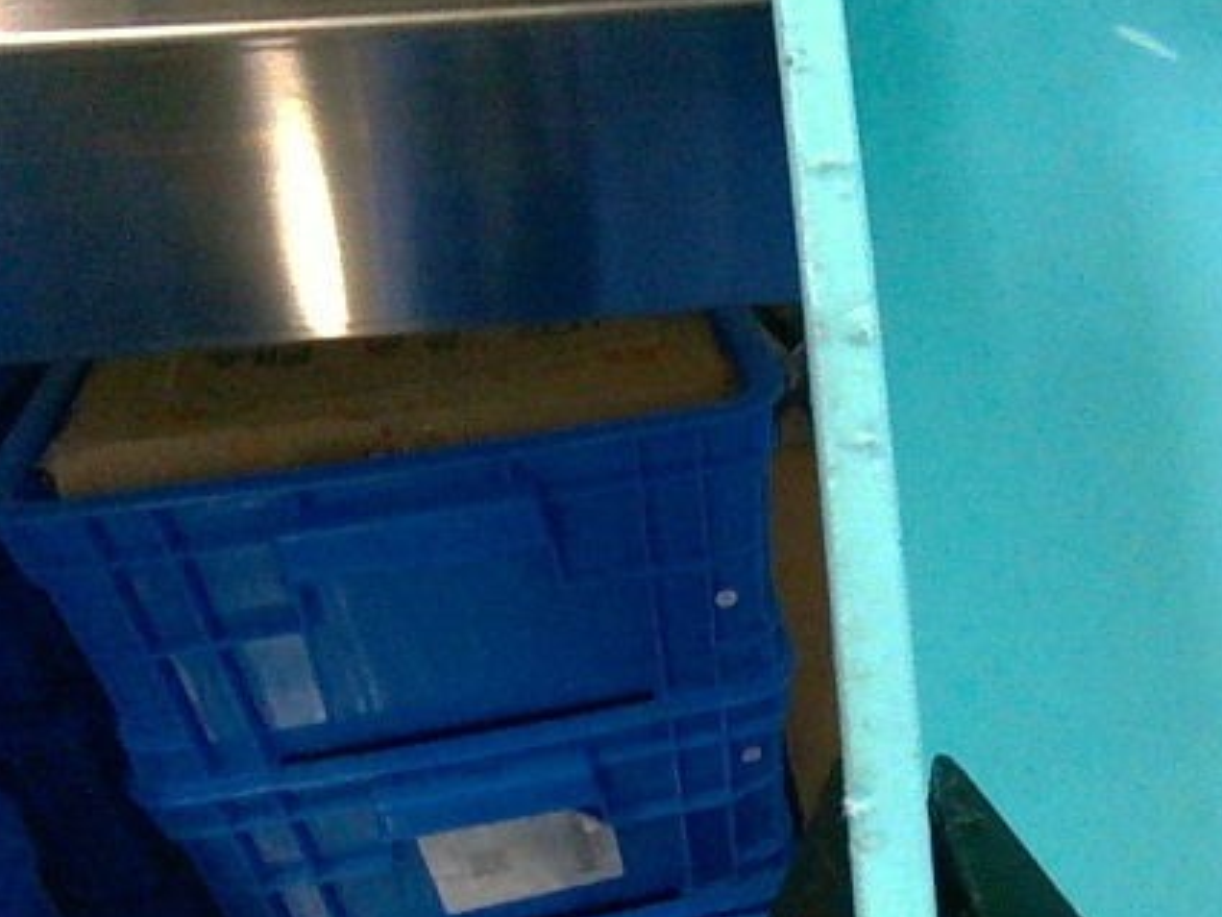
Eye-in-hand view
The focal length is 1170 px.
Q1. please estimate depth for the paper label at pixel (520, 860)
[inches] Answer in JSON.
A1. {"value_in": 23.7}

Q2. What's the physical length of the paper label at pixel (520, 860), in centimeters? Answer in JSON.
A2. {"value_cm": 9.4}

